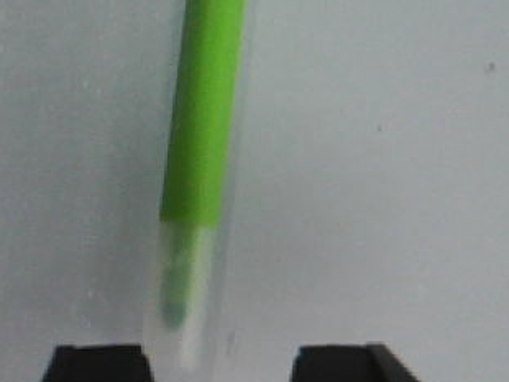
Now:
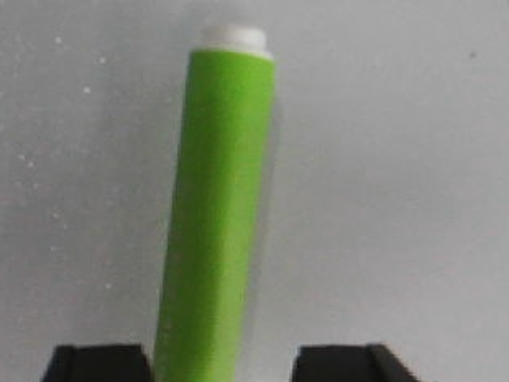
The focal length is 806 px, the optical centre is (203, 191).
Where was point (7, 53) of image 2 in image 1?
out of view
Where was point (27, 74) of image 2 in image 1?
out of view
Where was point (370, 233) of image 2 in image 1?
[327, 26]
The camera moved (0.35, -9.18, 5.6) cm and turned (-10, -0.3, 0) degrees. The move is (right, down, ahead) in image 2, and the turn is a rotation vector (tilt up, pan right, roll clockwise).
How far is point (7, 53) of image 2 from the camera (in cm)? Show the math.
In image 1: out of view, so can't triangulate
Estimated depth ≈ 14.8 cm
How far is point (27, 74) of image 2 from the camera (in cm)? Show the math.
In image 1: out of view, so can't triangulate
Estimated depth ≈ 14.8 cm
